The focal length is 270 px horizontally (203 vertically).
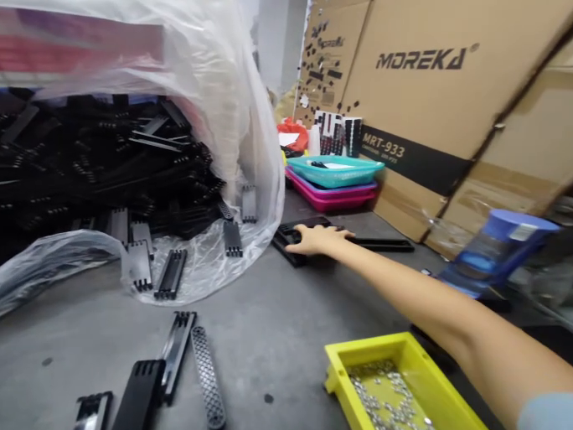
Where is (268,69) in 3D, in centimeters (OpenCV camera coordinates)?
(-13.3, -135.0, 177.9)

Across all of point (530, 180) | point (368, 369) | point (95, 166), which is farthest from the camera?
point (95, 166)

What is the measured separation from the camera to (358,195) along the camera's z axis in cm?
74.5

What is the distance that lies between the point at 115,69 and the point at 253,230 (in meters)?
0.565

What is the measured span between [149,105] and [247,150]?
368 millimetres

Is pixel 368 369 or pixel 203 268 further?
pixel 203 268

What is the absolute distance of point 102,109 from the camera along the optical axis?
655 millimetres

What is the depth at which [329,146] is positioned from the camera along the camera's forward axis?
962mm

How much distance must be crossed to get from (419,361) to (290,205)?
53.6 cm

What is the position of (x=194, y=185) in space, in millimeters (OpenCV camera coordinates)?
(-215, -91, 591)

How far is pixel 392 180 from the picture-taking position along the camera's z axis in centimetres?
68.8

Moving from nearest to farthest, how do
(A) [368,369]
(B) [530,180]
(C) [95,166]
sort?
1. (A) [368,369]
2. (B) [530,180]
3. (C) [95,166]

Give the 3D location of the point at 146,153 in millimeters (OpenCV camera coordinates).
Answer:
(-347, -202, 610)

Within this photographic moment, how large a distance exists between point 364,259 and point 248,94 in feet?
1.507

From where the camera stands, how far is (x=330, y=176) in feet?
2.208

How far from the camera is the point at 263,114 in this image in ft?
1.628

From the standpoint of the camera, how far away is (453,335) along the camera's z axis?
30.1 cm

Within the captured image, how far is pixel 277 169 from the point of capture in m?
0.546

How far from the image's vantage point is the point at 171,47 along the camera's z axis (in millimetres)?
439

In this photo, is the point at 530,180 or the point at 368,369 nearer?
the point at 368,369

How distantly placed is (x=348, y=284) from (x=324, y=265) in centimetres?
6.3

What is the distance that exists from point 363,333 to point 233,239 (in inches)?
12.84
